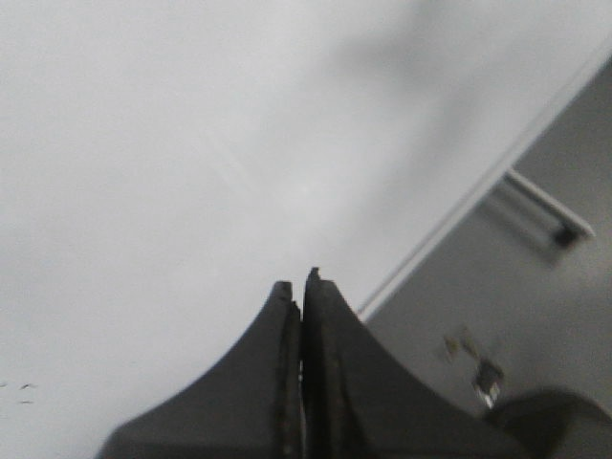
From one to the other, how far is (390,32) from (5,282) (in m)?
0.301

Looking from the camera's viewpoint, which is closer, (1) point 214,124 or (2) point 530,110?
(1) point 214,124

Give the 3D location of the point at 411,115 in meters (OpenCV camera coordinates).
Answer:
(0.087, -0.077, 0.391)

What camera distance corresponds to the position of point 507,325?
1106 mm

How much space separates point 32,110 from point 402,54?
0.845ft

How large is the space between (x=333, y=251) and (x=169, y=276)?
137 mm

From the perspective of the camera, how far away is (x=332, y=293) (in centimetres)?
11.6

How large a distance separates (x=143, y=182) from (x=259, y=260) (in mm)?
106

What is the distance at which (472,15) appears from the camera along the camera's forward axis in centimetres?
39.6

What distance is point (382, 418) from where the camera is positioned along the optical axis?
0.064m

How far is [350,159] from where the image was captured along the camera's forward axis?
14.54 inches

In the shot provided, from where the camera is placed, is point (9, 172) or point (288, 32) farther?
point (288, 32)

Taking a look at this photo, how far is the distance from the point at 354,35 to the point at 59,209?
22.5 centimetres

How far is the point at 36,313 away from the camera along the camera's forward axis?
27.1 centimetres

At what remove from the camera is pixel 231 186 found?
0.319 metres

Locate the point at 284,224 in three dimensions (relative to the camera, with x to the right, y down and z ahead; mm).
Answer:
(-17, 12, 353)

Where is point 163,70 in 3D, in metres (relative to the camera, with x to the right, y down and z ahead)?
(-0.083, -0.080, 0.273)

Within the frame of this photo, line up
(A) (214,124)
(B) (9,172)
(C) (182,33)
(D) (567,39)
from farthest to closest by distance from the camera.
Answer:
1. (D) (567,39)
2. (A) (214,124)
3. (C) (182,33)
4. (B) (9,172)

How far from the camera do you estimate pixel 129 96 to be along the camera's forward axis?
266mm

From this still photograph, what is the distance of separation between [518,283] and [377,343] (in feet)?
3.888

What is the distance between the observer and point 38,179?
0.253 m

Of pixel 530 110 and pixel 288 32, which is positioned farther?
pixel 530 110

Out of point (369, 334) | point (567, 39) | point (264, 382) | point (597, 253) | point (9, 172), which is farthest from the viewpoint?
point (597, 253)
